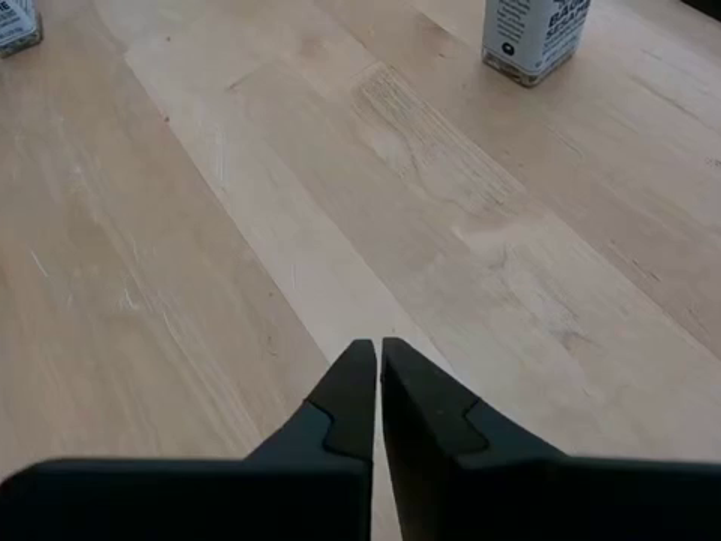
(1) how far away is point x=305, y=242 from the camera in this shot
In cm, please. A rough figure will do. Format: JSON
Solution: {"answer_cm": 27}
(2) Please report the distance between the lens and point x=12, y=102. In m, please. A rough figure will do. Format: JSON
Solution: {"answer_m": 0.37}
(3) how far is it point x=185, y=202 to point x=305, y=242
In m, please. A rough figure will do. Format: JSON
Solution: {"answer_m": 0.09}
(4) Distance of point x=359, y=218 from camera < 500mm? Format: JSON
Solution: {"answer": true}
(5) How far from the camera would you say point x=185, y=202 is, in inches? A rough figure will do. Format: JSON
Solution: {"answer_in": 12}
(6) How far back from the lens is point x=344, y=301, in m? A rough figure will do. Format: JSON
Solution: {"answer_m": 0.26}
